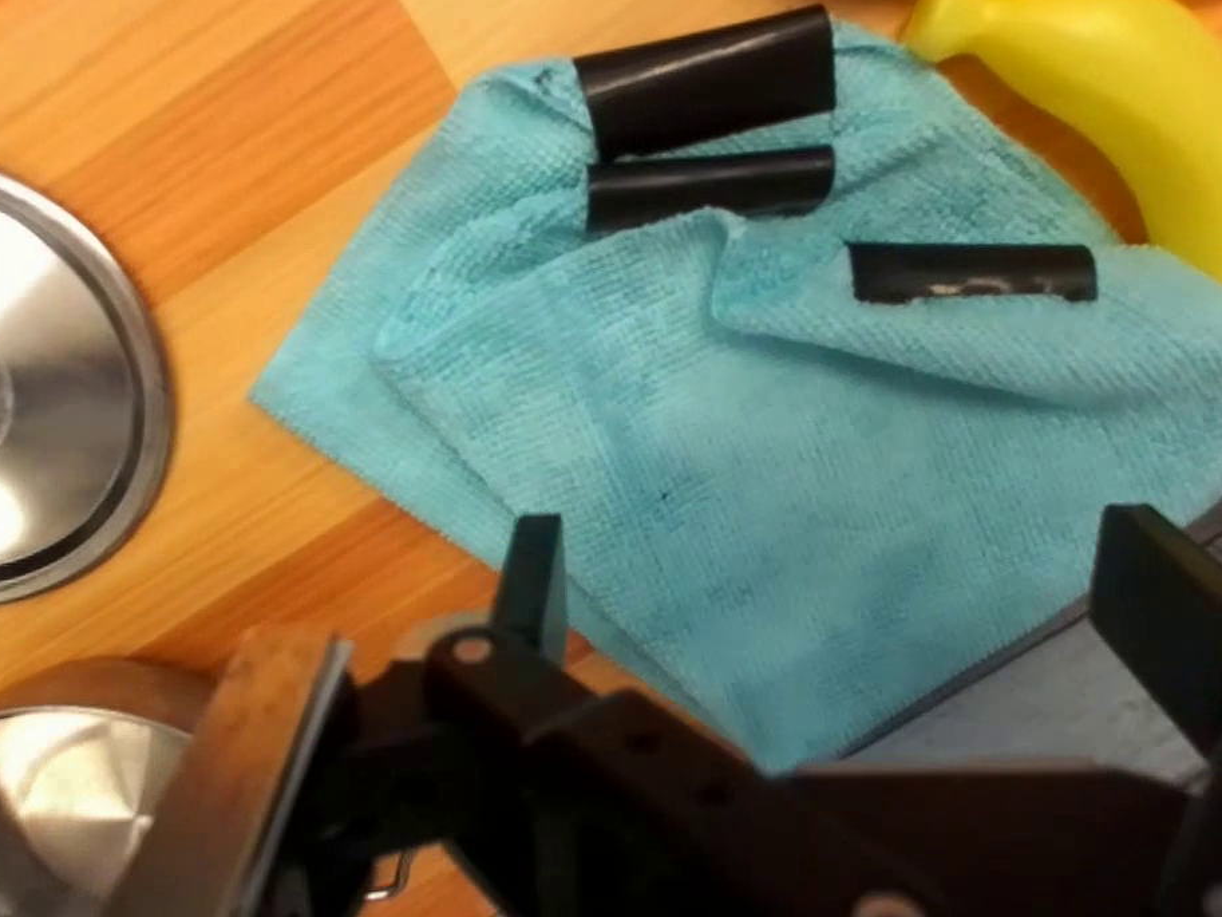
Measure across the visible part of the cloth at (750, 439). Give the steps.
Real size ≈ 14.0 cm
Opposite edges: (601, 648), (981, 117)
Apparent size = √((981 − 601)² + (648 − 117)²) = 653 px
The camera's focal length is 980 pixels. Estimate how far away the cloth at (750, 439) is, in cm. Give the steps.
Depth = focal length × real size ÷ apparent size = 980 × 14.0 ÷ 653 = 21.0 cm
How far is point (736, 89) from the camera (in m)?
0.189
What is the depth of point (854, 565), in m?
0.210
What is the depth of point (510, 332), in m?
0.204
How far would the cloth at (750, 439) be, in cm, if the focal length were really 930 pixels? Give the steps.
Depth = focal length × real size ÷ apparent size = 930 × 14.0 ÷ 653 = 19.9 cm
